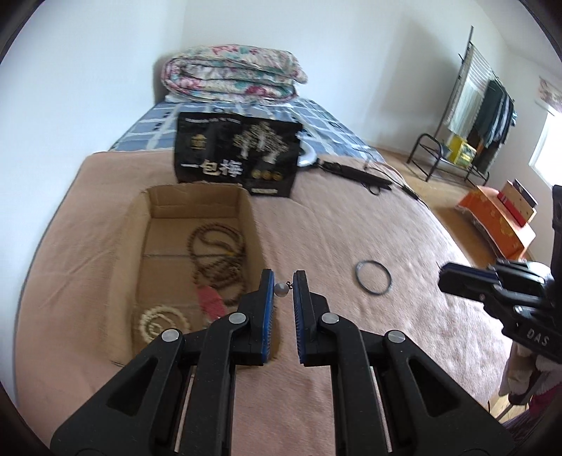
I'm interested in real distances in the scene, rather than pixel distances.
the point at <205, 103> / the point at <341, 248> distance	952 mm
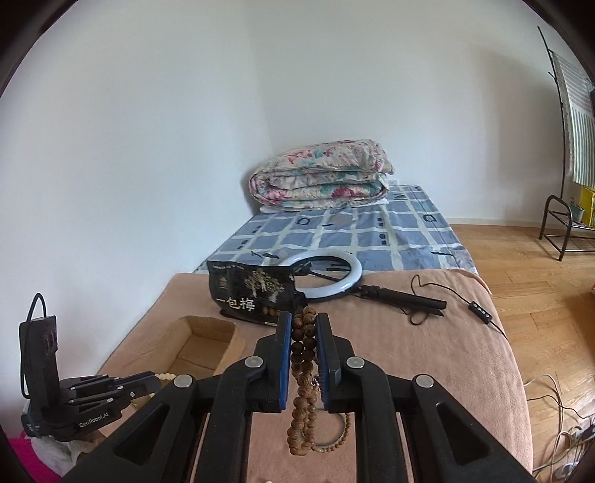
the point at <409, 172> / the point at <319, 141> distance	656 mm
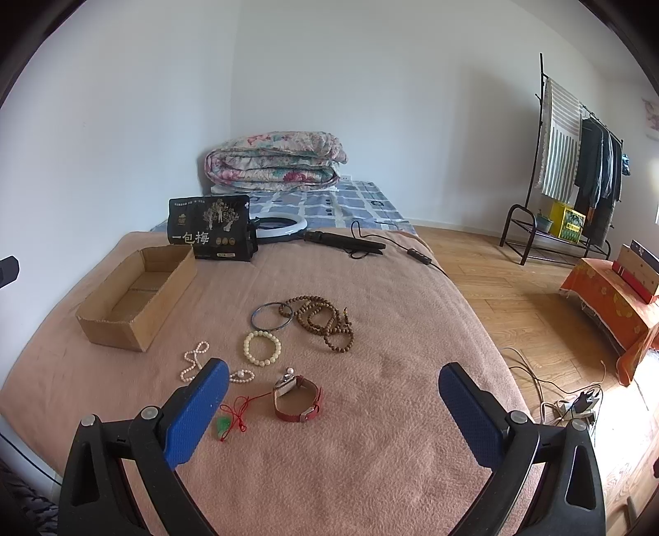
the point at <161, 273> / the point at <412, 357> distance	545 mm
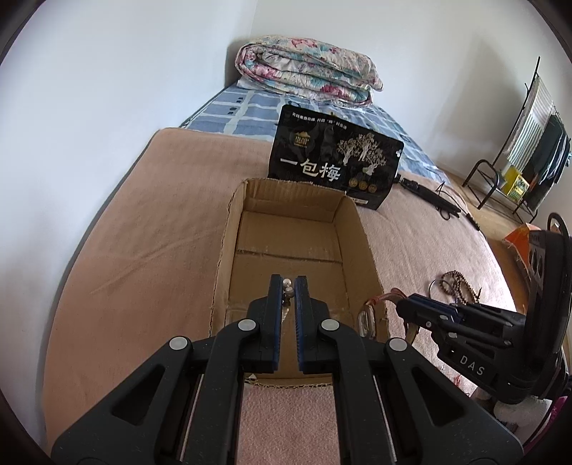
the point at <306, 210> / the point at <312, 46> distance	912 mm
